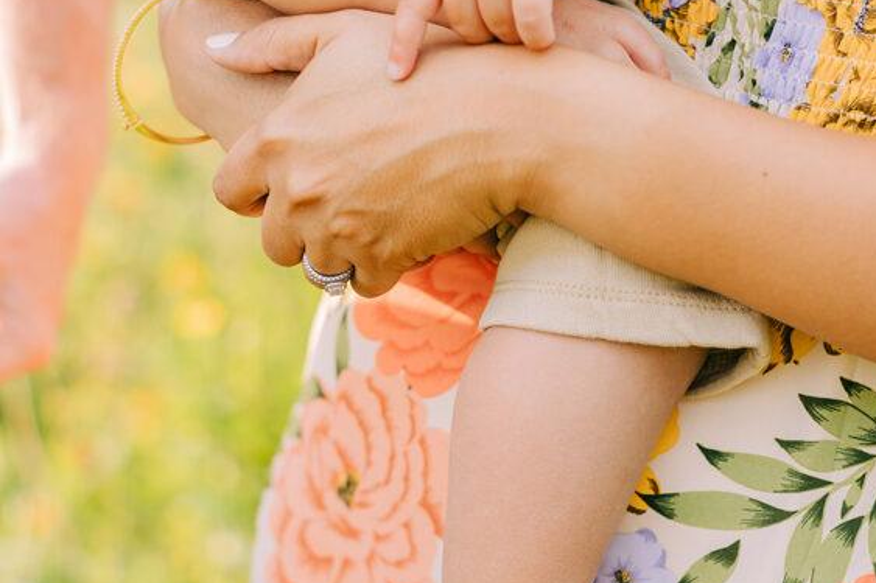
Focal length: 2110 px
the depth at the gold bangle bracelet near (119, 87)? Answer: around 28.9 in
